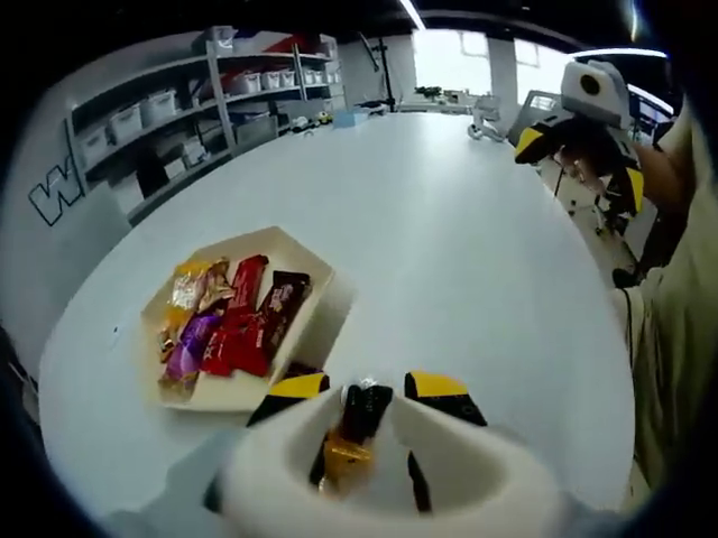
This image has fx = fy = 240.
Measured in 3D, the distance from the beige tray at pixel (320,267) to the wide white table at pixel (449,224) is 16.4 centimeters.
In this photo, of the beige tray at pixel (320,267) and the spot at (316,83), the more distant one is the spot at (316,83).
The depth at the wide white table at pixel (449,224) is 26.4 centimeters.
The spot at (183,168) has a depth from the camera of 163.5 centimeters.
As for the spot at (313,249) and the spot at (507,368), the farther away is the spot at (313,249).
Relative to the camera, the spot at (184,275) is deeper than the spot at (460,391) by 12.1 centimeters.
Relative to the camera, the spot at (198,197) sits at a depth of 55.0 centimeters.
